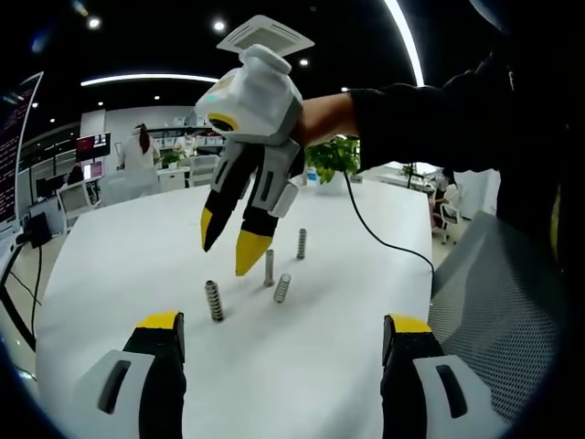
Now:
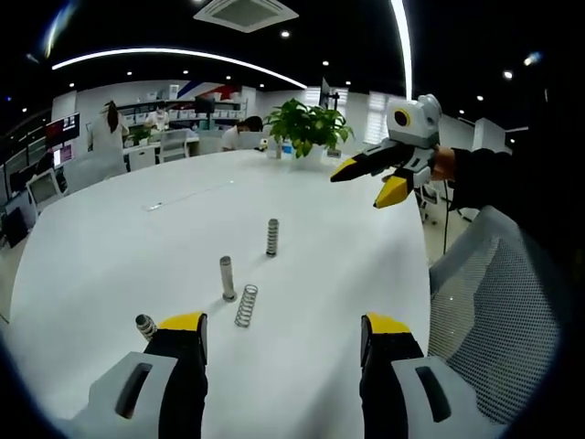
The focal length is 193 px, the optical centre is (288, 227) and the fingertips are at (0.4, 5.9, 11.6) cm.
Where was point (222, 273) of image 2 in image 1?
[267, 262]
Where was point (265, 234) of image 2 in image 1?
[296, 241]
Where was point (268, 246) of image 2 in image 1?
[298, 250]
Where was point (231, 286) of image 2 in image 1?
[271, 275]
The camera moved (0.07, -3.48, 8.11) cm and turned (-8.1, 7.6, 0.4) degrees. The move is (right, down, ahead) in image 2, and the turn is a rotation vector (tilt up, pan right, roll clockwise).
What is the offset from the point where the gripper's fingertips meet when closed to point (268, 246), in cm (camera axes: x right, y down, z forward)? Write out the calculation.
Same point in image 1: (298, 250)
Lens distortion: small
Corrected for the turn = (298, 250) rotated by (8.1, -7.6, -0.4) degrees = (272, 223)
Disparity in y = 223 - 246 = -23 px
Pixels from centre = 223 - 227 = -4 px
Depth = (focal length × move down - pixels from centre × move ahead) / disparity = (193 × (-3.48) - (-4) × 8.11) / (-23) = (-671.64 - (-32.44)) / (-23) = -639.2 / (-23) = 27.8 cm
Right of the camera = (x - centre x) × depth / focal length = (268 - 288) × 27.8 / 193 = -2.9 cm
Down from the camera = (y - centre y) × depth / focal length = (246 - 227) × 27.8 / 193 = 2.7 cm
Offset = (right, down, depth) - fingertips = (-2.9, 2.7, 27.8) - (0.4, 5.9, 11.6) = (-3.3, -3.2, 16.2) cm
Between the fingers? no
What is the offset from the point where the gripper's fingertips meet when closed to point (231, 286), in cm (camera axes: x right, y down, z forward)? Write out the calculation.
Same point in image 1: (271, 275)
Lens distortion: too large to triangulate
Depth by eye ≈ 19.6 cm
Right of the camera ≈ -6.1 cm
Down from the camera ≈ 6.4 cm
Offset = (right, down, depth) - fingertips = (-6.1, 6.4, 19.6) - (0.4, 5.9, 11.6) = (-6.5, 0.5, 8.0) cm
Between the fingers? no
